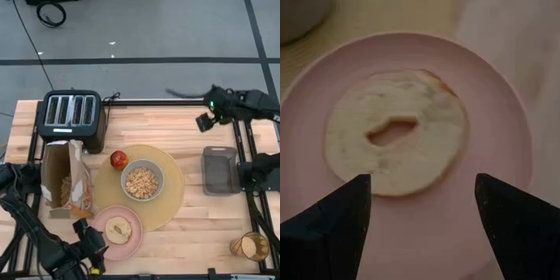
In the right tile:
Please give the three-axis offset from the jaws to the pink plate @ (309,109). Measure in centimeters. Answer: left 9.0, up 0.9 and forward 11.1
Is the gripper pointing at the toast round @ (396,133) tightly enough, meaning within 3 cm? Answer: yes
Approach-axis distance from fingertips to the toast round @ (396,133), please. Measure in centimeters. Answer: 9.2
